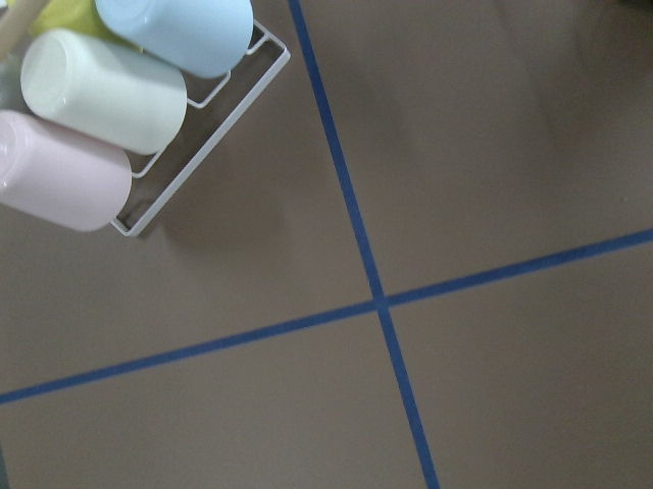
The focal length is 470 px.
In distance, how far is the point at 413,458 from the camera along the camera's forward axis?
1.269 ft

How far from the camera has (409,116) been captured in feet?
1.273

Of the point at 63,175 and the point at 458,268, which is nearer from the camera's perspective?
the point at 63,175

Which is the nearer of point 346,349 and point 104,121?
point 104,121

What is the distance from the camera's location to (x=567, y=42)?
0.376m

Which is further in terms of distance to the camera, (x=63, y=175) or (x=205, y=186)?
(x=205, y=186)

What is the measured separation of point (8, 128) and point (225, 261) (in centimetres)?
17.9

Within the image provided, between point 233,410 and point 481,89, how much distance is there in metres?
0.336

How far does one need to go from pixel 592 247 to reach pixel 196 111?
0.343 metres

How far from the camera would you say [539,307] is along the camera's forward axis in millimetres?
377

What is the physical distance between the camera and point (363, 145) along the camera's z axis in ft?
1.285

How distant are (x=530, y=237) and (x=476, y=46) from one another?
0.160 m

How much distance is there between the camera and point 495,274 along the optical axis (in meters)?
0.381

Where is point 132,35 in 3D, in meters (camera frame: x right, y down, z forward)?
(-0.118, -0.129, 0.288)

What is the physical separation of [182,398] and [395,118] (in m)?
0.297

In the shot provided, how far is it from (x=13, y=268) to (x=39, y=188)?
0.170 metres

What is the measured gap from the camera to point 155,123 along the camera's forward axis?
0.334 m

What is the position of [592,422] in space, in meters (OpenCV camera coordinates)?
(0.209, 0.138, 0.373)

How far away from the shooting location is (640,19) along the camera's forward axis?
0.370 m

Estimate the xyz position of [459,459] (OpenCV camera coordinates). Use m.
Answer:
(0.107, 0.172, 0.383)

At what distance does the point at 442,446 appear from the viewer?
385 mm
